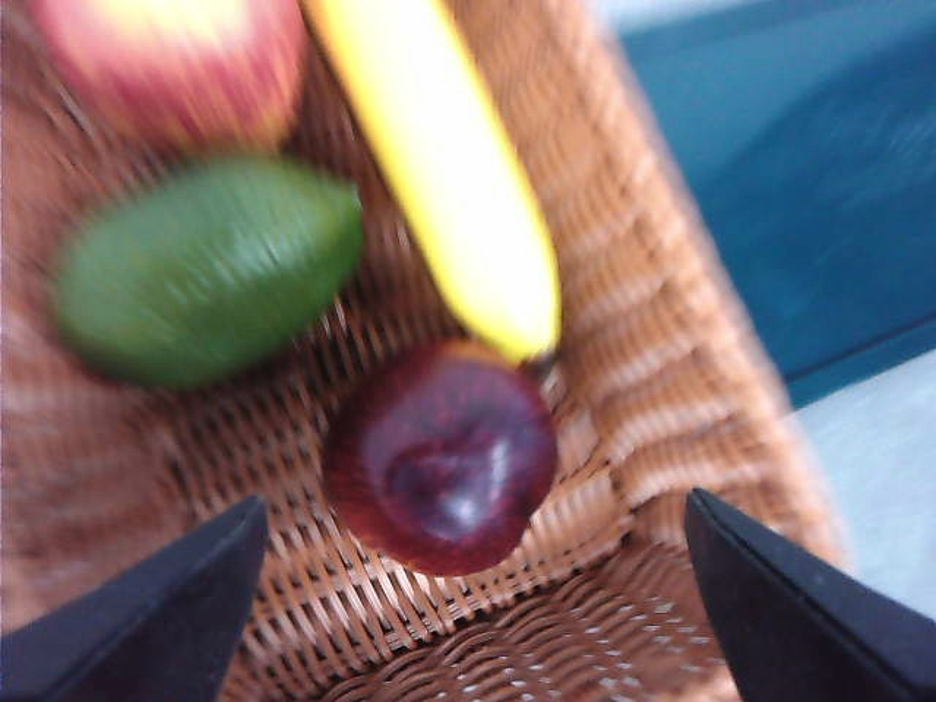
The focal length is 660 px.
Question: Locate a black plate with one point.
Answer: This photo doesn't show any black plate.

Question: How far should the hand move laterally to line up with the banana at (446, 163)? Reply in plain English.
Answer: About 1.0 centimetres to the left, I think.

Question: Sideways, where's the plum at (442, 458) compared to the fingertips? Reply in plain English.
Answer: 1.0 centimetres to the left, roughly.

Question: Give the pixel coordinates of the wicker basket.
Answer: (644, 367)

